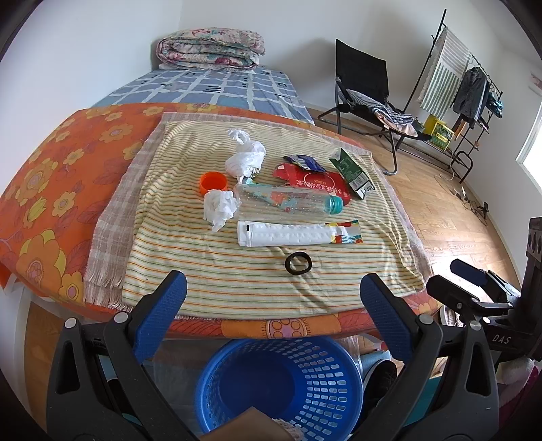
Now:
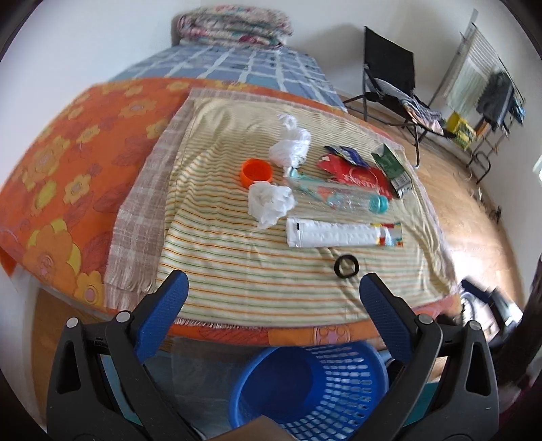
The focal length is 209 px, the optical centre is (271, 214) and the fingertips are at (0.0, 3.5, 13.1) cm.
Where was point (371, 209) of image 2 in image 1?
[325, 210]
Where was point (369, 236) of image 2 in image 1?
[323, 235]
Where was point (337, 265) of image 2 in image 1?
[288, 262]
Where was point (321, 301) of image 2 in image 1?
[273, 296]
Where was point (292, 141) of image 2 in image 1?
[244, 153]
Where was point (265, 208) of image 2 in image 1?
[216, 213]
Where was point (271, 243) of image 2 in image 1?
[224, 243]
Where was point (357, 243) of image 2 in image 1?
[309, 242]
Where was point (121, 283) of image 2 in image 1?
[97, 281]
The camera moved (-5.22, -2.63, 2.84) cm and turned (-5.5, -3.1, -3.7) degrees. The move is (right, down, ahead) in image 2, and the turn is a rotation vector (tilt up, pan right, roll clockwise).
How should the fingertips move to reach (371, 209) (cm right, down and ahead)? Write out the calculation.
In image 1: (325, 210)
Lens distortion: too large to triangulate
Depth by eye ≈ 32.8 cm
Right of the camera ≈ 17.0 cm
Down from the camera ≈ -0.7 cm
Offset = (right, down, depth) - fingertips = (17.0, -0.7, 32.8) - (0.0, 3.5, 13.1) = (17.0, -4.2, 19.7) cm
Would closing now pinch that exact spot? no
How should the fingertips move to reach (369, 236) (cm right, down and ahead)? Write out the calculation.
In image 1: (323, 235)
Lens distortion: too large to triangulate
Depth by eye ≈ 29.7 cm
Right of the camera ≈ 15.1 cm
Down from the camera ≈ 3.5 cm
Offset = (right, down, depth) - fingertips = (15.1, 3.5, 29.7) - (0.0, 3.5, 13.1) = (15.1, 0.0, 16.6) cm
Would closing now pinch that exact spot? no
